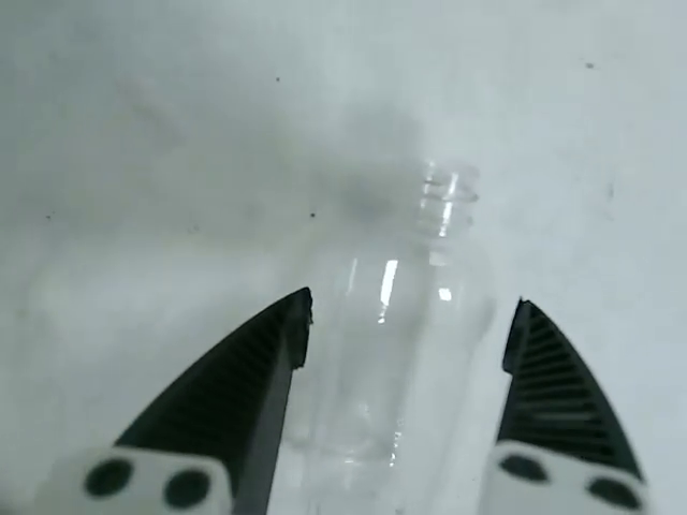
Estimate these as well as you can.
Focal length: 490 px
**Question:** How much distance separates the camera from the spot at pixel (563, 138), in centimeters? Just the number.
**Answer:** 14.3

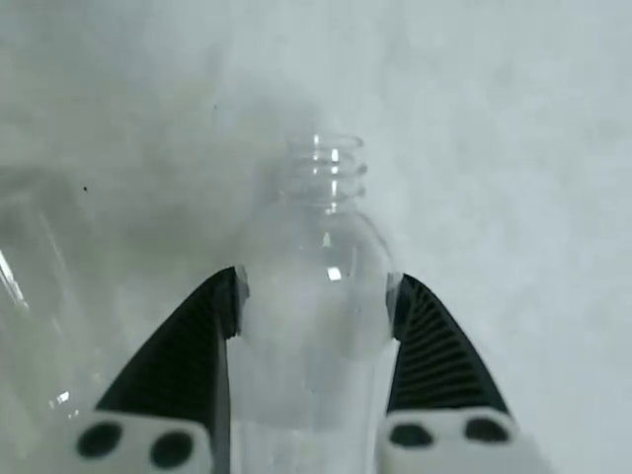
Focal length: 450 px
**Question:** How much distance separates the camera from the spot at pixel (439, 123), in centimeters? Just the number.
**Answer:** 10.9

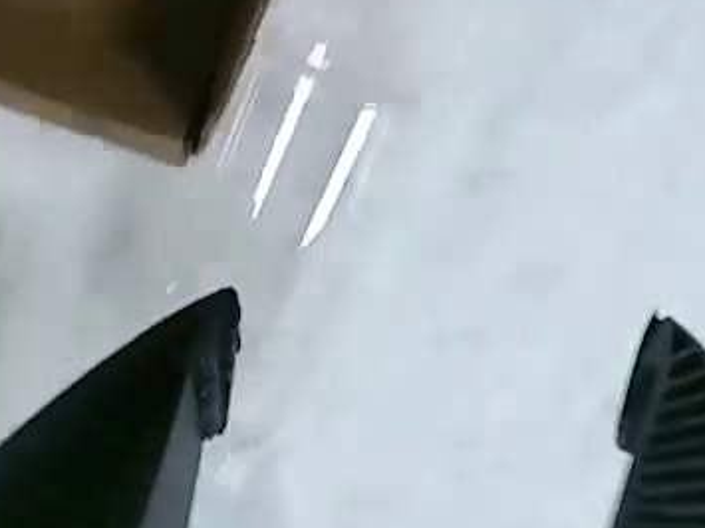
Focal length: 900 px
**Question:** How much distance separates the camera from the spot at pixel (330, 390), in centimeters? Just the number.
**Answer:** 23.7

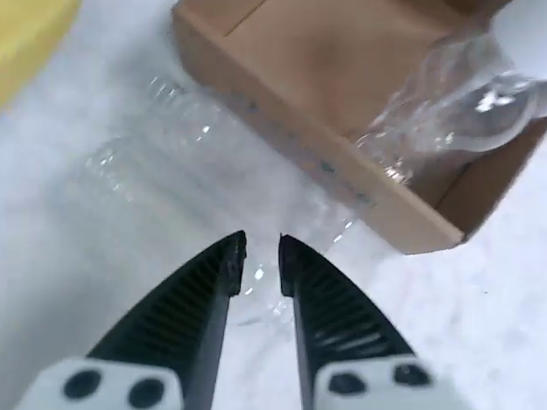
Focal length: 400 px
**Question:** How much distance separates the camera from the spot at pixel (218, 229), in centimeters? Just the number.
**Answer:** 21.0

